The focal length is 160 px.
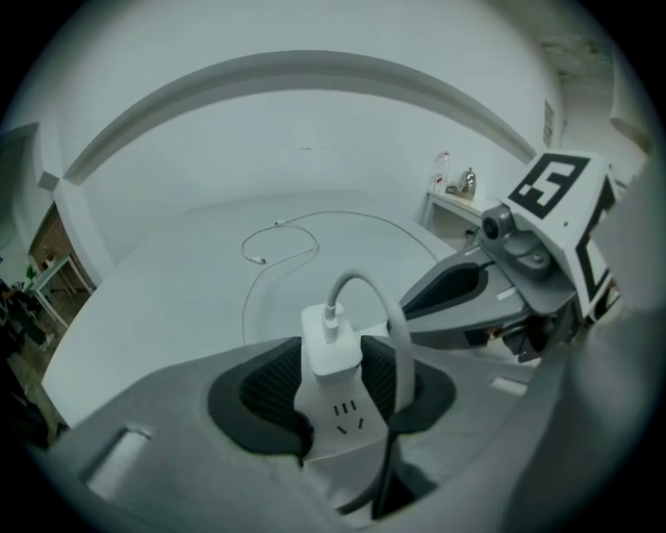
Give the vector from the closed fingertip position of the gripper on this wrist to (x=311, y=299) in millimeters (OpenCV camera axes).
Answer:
(-37, -5, 105)

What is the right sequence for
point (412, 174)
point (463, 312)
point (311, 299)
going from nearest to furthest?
point (463, 312)
point (311, 299)
point (412, 174)

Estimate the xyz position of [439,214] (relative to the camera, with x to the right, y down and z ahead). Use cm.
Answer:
(85.3, -39.5, 107.3)

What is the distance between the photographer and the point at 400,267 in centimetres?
27.5

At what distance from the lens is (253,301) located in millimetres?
210

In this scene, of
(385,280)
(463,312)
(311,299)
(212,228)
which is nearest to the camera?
(463,312)

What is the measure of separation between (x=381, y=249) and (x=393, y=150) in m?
0.889

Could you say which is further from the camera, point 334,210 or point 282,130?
point 282,130

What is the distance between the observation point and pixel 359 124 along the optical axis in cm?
71.3

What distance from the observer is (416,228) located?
1.374 feet

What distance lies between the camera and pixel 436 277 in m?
0.124

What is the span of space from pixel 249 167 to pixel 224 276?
825mm

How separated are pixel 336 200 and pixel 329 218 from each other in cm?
22.7

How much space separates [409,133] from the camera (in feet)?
2.489

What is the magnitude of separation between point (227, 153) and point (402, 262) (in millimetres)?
1049

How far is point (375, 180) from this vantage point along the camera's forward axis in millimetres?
919

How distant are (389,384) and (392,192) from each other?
1.135m

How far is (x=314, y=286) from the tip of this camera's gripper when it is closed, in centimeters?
13.2

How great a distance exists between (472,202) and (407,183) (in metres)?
0.499

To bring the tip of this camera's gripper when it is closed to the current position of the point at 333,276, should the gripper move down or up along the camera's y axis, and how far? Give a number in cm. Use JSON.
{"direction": "up", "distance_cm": 3.4}

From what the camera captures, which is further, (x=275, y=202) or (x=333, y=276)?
(x=275, y=202)

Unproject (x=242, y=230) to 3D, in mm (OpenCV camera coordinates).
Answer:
(-256, -98, 411)

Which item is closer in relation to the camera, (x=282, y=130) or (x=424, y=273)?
(x=424, y=273)

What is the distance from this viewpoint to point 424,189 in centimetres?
99.0

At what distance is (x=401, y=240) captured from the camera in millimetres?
356

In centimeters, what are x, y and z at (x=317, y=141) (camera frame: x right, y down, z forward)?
(-7.9, -69.5, 74.7)

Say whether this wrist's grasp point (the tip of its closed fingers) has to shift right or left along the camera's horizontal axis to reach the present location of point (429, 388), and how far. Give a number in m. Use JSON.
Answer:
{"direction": "right", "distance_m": 0.030}
